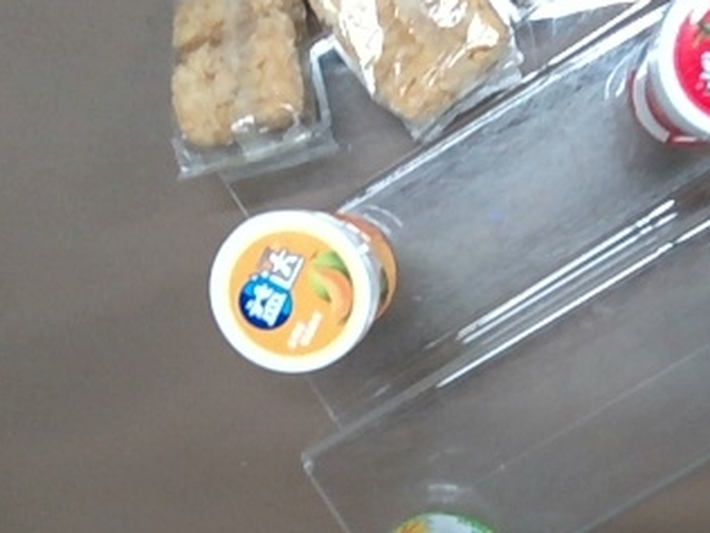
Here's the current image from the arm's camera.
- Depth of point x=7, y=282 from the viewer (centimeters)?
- 50.9 centimeters
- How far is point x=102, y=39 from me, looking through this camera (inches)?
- 19.3 inches
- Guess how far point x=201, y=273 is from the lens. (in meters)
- 0.489 meters
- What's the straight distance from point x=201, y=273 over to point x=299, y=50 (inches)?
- 5.3 inches
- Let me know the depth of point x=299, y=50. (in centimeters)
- 43.1 centimeters
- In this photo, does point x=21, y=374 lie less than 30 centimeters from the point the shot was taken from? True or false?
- false
